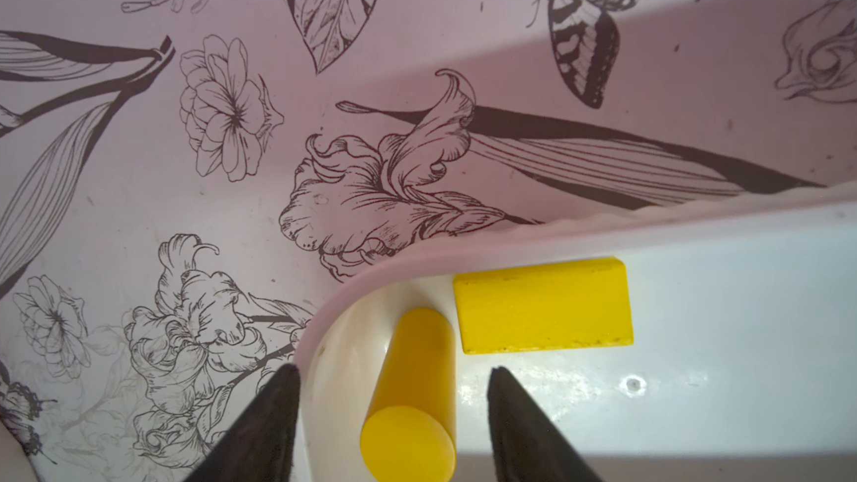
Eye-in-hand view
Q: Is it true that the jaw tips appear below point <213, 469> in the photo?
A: No.
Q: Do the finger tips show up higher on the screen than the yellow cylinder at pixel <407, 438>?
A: Yes.
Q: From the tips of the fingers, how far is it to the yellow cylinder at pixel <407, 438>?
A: 19 millimetres from the fingertips.
